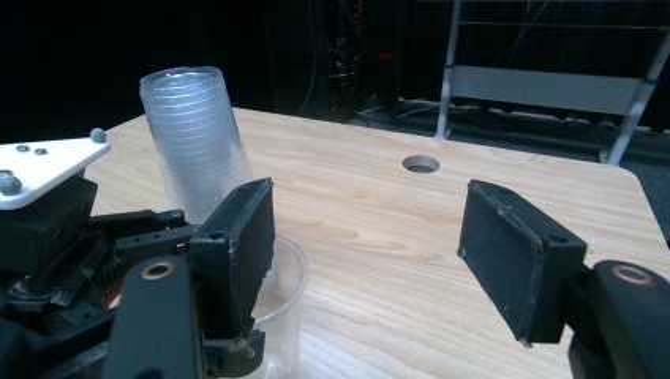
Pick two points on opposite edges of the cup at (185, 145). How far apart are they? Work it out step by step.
Physical size ≈ 5.0 cm
Edges: (158, 153), (237, 133)
Size in the image = sqrt((237 - 158)^2 + (153 - 133)^2) = 81 px
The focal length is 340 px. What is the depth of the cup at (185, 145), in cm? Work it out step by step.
Distance = focal length * physical size / size in the image = 340 * 5.0 / 81 = 21.0 cm
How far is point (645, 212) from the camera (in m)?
0.36
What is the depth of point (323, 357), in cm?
24.8
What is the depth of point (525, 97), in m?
1.54
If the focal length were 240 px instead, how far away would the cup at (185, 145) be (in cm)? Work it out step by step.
Distance = focal length * physical size / size in the image = 240 * 5.0 / 81 = 14.8 cm
